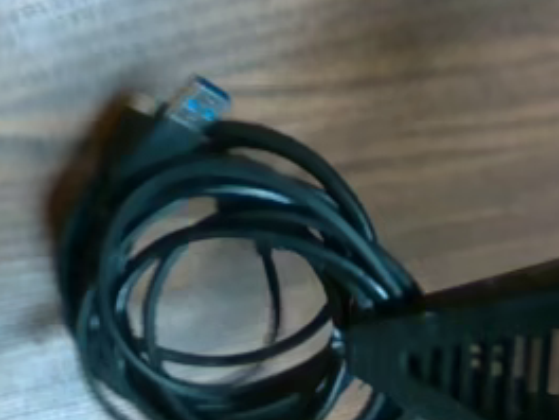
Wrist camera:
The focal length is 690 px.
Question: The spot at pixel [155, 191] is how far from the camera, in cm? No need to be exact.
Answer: Around 21 cm.

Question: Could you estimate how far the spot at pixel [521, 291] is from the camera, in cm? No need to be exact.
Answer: Around 17 cm.

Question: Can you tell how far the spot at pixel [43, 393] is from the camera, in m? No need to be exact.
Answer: Around 0.24 m.

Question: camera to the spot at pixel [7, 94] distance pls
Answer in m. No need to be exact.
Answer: Around 0.20 m.

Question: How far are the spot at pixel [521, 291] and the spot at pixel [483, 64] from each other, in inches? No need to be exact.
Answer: Around 5 in.

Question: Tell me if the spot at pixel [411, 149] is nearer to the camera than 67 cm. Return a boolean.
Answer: True

